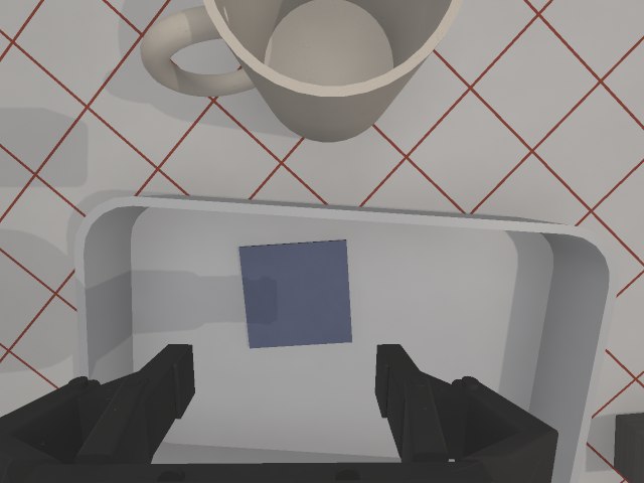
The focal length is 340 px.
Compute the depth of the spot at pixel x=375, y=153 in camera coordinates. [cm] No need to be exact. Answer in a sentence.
The distance from the camera to the spot at pixel x=375, y=153 is 20 cm.

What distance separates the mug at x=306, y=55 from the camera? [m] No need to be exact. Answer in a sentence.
From the lens, the mug at x=306, y=55 is about 0.19 m away.

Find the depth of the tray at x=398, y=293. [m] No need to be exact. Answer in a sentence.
Along the camera's viewing axis, the tray at x=398, y=293 is 0.21 m out.

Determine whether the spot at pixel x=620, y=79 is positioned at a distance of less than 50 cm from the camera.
yes

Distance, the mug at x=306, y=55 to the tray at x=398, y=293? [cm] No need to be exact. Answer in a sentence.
The tray at x=398, y=293 lies at a distance from the mug at x=306, y=55 of about 15 cm.

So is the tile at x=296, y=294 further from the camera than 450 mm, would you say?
no

